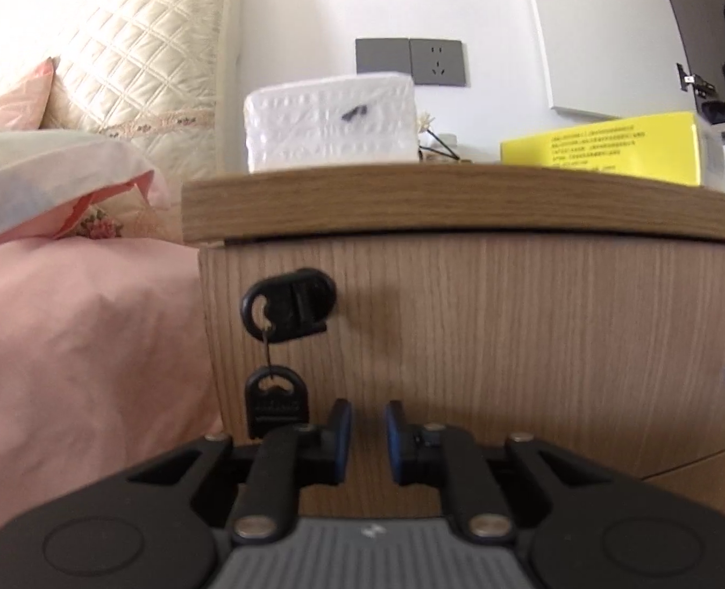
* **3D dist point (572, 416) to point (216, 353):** 174 millimeters.
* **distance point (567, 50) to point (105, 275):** 733 millimeters.
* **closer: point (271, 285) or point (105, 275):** Point (271, 285).
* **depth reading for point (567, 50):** 528 millimeters.
